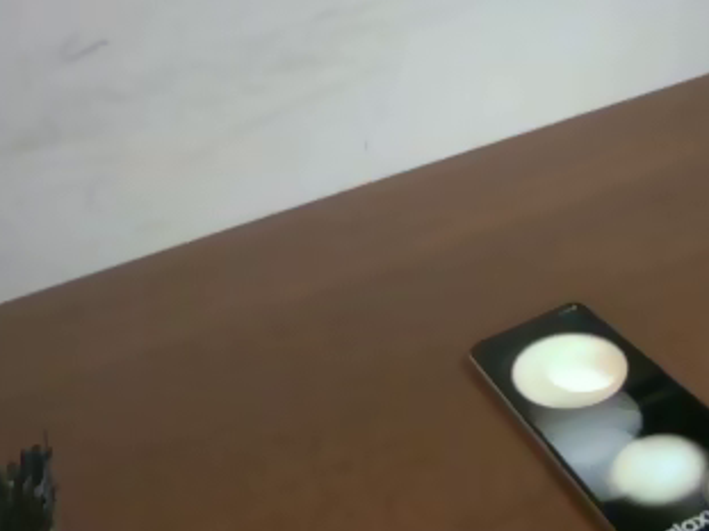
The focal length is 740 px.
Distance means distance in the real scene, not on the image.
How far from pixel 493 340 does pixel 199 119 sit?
317mm

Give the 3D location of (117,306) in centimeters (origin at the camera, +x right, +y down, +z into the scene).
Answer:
(-17.7, 3.1, 57.2)

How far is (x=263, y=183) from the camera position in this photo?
0.631 m

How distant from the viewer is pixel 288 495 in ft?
1.160

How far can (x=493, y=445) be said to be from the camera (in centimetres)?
34.5

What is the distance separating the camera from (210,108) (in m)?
0.596

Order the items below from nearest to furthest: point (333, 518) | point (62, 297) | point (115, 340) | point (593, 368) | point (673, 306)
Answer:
point (333, 518) < point (593, 368) < point (673, 306) < point (115, 340) < point (62, 297)

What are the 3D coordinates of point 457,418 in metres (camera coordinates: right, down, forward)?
(0.052, 0.076, 0.369)

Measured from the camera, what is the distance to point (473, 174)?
0.612 metres

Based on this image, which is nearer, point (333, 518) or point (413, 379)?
point (333, 518)

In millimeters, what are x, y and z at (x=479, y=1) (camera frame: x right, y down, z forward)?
(104, -217, 600)

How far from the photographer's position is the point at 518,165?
1.974ft

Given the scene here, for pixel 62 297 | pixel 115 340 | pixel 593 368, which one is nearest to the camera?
pixel 593 368

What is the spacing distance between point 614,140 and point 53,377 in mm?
460

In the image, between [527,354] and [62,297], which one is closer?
[527,354]

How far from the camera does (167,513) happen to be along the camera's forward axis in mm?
366

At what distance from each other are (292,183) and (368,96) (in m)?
0.097

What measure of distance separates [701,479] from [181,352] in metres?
0.325

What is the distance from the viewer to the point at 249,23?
1.884 feet

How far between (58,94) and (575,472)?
1.516 feet

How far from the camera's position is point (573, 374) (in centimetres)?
36.2

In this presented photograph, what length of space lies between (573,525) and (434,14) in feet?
1.426

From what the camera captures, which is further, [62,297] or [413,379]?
[62,297]
